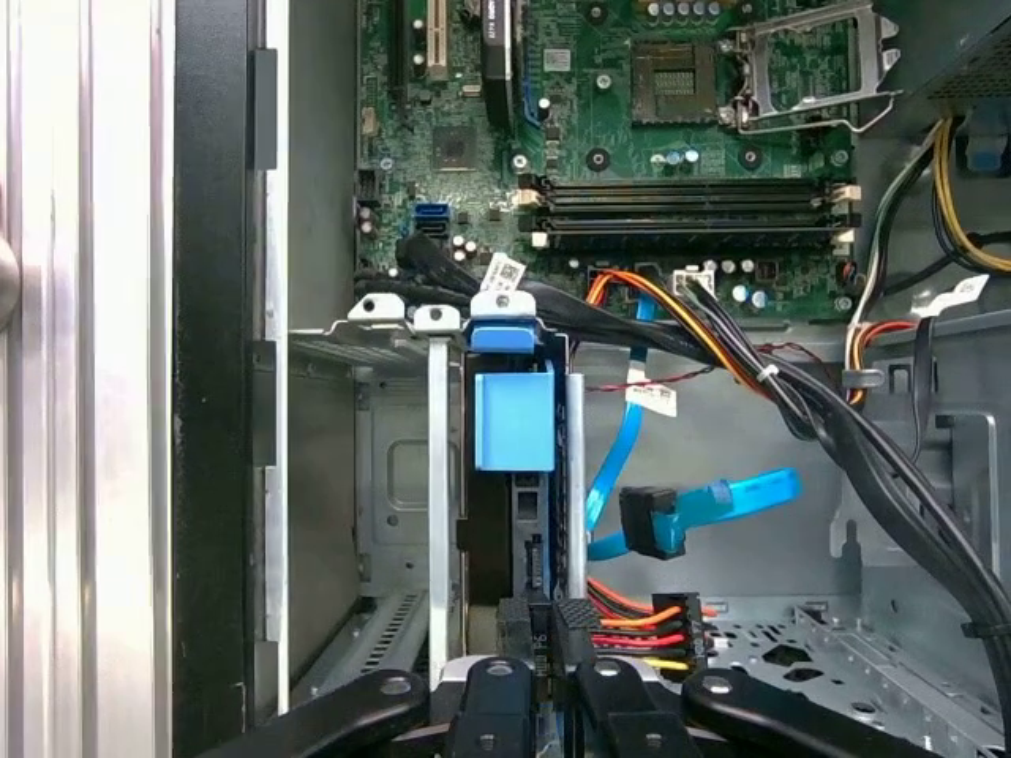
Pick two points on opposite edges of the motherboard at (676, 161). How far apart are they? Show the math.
True size ≈ 24.2 cm
Endpoints: (359, 161), (852, 161)
Size in pixels = 852 − 359 = 493 px
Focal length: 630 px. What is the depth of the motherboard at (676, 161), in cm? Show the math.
Distance = focal length × true size ÷ size in pixels = 630 × 24.2 ÷ 493 = 30.9 cm
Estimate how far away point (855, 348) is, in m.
0.284
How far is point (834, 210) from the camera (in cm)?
29.6
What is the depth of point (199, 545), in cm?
15.3
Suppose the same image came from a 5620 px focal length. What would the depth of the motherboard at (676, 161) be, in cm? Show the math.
Distance = focal length × true size ÷ size in pixels = 5620 × 24.2 ÷ 493 = 275.9 cm
